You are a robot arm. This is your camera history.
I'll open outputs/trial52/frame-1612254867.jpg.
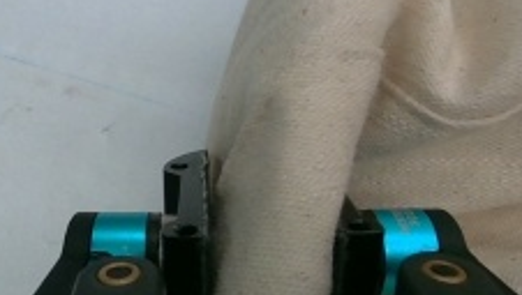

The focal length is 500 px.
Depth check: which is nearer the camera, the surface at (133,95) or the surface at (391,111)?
the surface at (391,111)
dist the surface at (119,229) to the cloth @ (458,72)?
around 3.0 inches
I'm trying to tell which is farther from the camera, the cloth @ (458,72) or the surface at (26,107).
the surface at (26,107)
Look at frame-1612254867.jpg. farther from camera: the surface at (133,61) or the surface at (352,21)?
the surface at (133,61)
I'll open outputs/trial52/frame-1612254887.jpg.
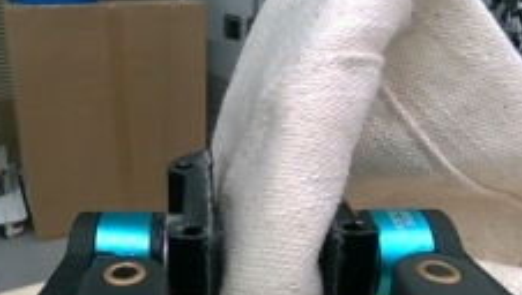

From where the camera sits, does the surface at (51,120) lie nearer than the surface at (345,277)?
no
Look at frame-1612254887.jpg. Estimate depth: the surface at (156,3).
around 71.3 inches
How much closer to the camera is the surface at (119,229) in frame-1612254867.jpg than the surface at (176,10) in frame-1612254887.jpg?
69.1 inches
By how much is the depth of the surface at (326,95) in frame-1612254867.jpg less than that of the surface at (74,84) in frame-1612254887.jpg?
66.6 inches
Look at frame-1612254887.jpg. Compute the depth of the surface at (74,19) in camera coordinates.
around 67.4 inches
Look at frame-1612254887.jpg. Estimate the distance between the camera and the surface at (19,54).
around 65.9 inches
